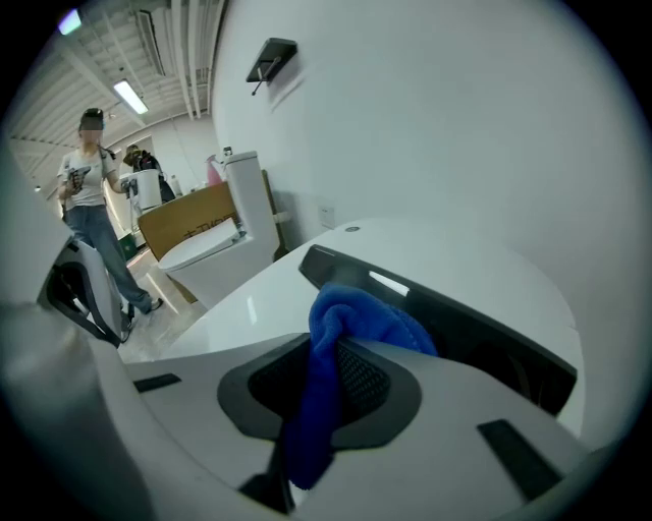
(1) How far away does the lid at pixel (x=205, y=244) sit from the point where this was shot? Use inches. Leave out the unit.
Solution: 22.7
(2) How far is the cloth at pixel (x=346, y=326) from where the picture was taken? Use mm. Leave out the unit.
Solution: 102
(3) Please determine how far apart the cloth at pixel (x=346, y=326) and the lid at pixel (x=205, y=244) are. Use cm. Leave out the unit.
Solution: 73.4
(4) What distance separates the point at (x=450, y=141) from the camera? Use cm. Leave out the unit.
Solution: 17.0
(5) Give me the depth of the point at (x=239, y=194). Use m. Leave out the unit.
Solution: 0.528
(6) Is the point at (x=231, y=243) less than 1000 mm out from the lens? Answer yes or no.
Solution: Yes.
